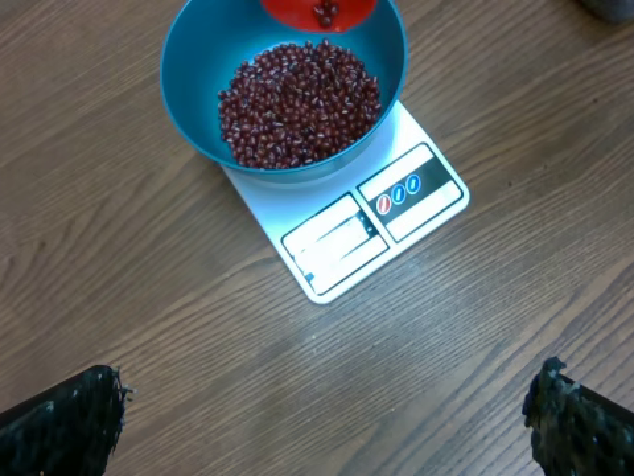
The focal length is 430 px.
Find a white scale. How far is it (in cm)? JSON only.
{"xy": [342, 220], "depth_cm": 34.2}
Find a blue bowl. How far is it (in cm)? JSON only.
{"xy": [225, 31], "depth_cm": 33.4}
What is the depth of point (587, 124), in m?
0.362
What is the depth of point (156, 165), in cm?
39.2
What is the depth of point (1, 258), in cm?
38.4
